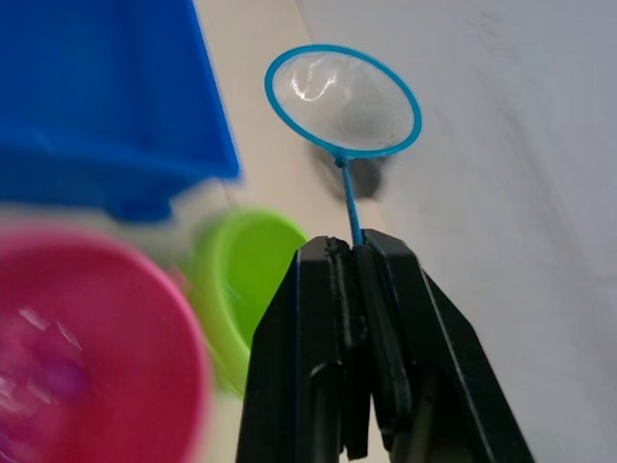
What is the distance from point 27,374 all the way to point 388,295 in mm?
223

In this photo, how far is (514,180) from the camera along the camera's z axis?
1.836 feet

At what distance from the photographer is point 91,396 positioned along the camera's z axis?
0.216 m

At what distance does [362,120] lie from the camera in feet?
0.600

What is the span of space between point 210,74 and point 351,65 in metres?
0.165

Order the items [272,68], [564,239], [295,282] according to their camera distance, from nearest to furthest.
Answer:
[295,282] < [272,68] < [564,239]

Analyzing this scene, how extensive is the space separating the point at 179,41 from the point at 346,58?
203 mm

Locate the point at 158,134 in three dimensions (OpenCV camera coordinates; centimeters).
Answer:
(-12.5, -7.8, 31.2)

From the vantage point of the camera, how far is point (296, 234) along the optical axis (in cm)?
30.6

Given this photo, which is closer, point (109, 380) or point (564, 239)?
point (109, 380)

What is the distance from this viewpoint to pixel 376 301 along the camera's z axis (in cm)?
6.4

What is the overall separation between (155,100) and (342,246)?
0.298m

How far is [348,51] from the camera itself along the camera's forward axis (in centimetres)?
18.8

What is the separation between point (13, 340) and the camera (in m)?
0.198

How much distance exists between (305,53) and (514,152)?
0.485 metres

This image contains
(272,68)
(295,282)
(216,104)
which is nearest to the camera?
(295,282)

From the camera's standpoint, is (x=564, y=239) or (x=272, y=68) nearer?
(x=272, y=68)

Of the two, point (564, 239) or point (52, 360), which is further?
point (564, 239)

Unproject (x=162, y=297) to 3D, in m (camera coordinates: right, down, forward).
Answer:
(-0.082, 0.039, 0.211)

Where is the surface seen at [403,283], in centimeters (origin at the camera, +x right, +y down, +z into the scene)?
(1.7, 1.0, 6.6)

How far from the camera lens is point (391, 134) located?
0.608ft

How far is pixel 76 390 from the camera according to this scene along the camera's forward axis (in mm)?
214
